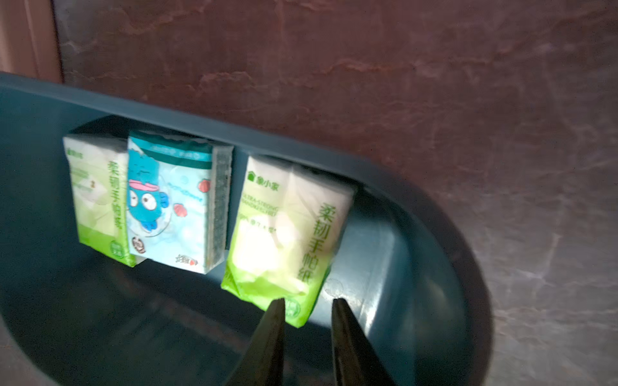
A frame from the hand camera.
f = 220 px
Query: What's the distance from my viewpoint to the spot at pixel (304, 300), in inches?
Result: Maybe 4.2 inches.
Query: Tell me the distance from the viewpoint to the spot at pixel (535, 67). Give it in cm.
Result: Roughly 9.1 centimetres.
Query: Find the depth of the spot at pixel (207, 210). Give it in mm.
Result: 121 millimetres, roughly.
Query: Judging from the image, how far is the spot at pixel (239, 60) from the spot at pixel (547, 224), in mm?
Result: approx 176 millimetres
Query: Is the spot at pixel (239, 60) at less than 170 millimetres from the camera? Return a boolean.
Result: True
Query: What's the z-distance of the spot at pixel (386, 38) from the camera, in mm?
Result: Close to 105 millimetres.
